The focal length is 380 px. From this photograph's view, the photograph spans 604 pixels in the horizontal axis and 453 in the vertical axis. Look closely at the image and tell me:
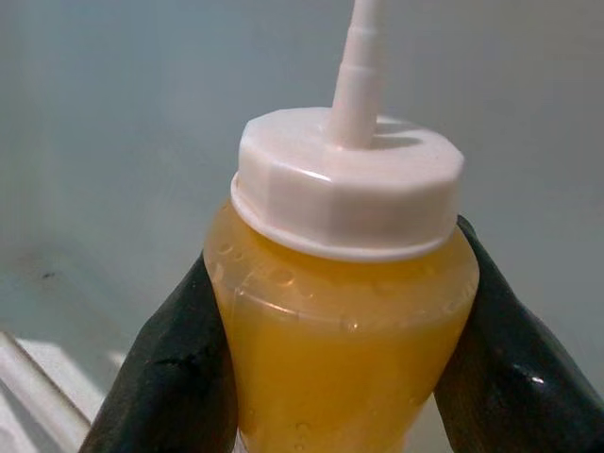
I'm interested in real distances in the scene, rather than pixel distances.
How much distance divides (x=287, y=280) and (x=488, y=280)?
3.5 centimetres

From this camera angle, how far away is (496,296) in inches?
2.45

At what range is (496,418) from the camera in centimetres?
5.9

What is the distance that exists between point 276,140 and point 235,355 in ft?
0.118

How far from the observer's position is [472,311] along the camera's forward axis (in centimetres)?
6.2

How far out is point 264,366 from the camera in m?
0.060

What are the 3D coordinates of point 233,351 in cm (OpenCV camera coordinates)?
(-1.1, 2.1, 6.2)

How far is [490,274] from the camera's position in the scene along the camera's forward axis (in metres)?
0.066

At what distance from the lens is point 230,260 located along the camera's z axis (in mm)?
61

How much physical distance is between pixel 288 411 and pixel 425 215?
0.040 meters

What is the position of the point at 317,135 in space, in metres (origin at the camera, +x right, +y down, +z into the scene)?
(0.003, -0.015, 0.065)

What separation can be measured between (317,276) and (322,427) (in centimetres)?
2.9

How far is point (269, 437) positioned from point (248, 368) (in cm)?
1.8

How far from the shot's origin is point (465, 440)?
6.5cm

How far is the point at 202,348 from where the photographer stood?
0.057m

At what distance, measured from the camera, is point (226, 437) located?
6.6 cm

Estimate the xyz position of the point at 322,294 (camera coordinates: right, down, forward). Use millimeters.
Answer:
(3, 11, 55)
